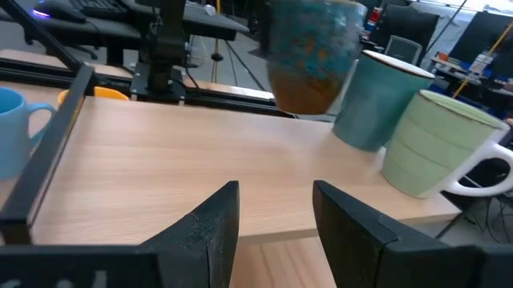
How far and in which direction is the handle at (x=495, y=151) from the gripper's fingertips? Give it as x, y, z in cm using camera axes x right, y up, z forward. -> [22.4, 1.2, 14.1]
